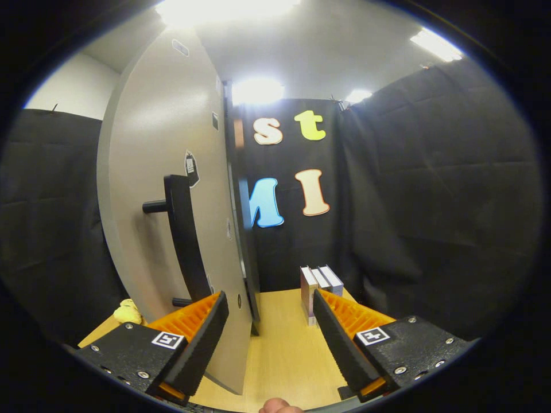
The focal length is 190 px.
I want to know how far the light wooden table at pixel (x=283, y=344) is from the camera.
Depth: 47.0 cm.
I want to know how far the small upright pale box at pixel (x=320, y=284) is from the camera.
Depth: 52.0 cm.
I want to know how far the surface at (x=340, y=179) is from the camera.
Depth: 117.3 cm.
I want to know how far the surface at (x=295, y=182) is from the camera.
Depth: 115.2 cm.
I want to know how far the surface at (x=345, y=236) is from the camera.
Depth: 114.9 cm.
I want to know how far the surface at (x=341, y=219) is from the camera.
Depth: 115.3 cm.
